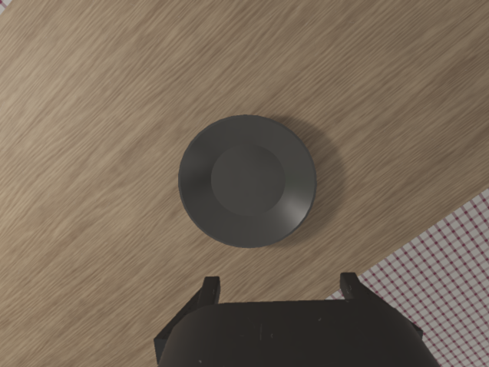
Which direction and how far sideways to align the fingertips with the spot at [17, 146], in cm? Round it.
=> left 32 centimeters
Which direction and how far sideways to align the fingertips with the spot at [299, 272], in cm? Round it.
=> right 5 centimeters
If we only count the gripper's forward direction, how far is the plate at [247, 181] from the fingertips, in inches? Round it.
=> 9 inches
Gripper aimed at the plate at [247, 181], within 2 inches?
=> yes
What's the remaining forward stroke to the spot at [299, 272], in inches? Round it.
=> 9 inches
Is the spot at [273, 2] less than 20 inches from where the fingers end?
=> yes
